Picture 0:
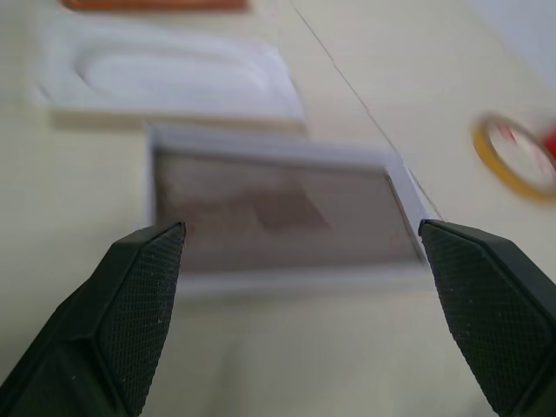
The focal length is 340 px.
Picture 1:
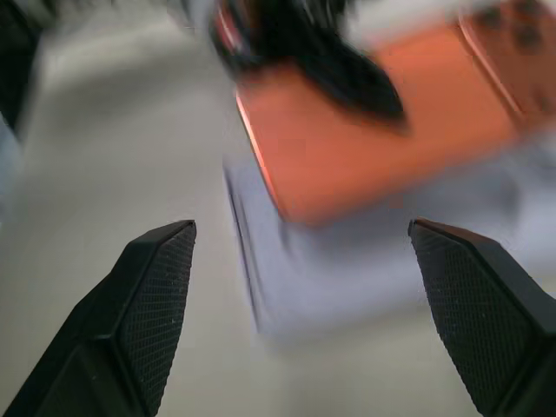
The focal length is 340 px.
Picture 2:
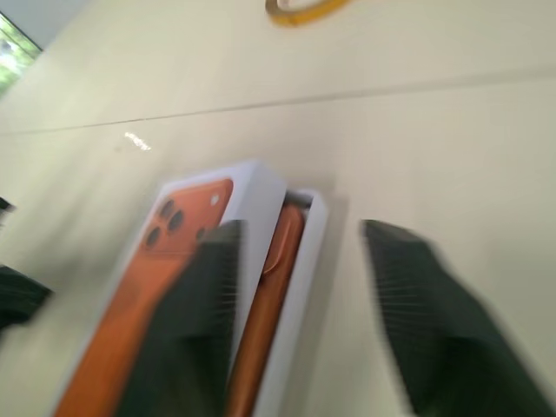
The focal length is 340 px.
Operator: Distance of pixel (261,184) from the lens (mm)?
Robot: 168
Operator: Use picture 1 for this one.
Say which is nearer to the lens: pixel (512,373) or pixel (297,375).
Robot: pixel (512,373)
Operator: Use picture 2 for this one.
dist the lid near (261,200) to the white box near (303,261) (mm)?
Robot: 36
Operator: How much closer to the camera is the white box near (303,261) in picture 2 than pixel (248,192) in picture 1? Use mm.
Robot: 31
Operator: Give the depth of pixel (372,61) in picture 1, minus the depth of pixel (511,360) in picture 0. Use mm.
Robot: 98
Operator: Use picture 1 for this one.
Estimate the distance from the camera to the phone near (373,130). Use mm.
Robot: 153
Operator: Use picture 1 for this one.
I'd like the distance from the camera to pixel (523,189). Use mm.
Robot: 182
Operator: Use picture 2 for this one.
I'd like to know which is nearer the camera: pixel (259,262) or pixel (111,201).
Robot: pixel (259,262)
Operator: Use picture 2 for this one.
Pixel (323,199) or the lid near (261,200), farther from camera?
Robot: pixel (323,199)
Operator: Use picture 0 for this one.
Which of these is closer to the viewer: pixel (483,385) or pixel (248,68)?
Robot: pixel (483,385)
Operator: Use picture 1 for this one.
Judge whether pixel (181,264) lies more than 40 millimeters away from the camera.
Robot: yes
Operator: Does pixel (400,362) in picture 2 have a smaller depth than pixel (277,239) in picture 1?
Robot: yes
